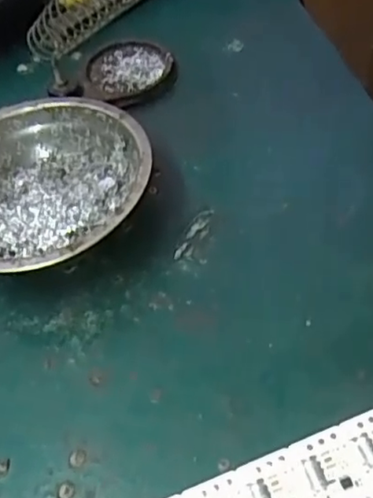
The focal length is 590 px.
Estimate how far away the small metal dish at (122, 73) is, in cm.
43.3
